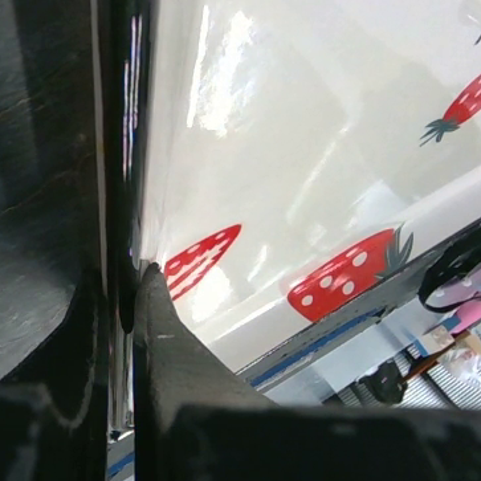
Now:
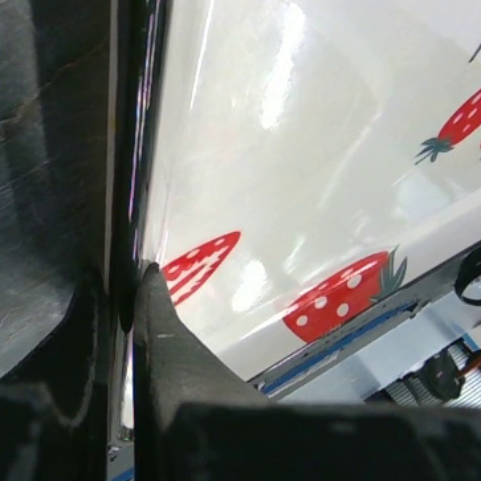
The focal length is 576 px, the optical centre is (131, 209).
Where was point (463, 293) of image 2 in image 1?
[426, 300]
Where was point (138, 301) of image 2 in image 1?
on the gripper
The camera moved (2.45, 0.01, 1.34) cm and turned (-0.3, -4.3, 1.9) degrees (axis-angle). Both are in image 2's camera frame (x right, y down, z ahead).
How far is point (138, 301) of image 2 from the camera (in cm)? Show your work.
Same point in image 1: it moves with the camera, so can't triangulate
Estimated depth ≈ 11.7 cm
